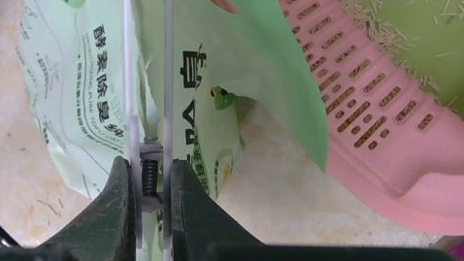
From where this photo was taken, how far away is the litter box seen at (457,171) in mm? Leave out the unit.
228
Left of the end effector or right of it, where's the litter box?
right
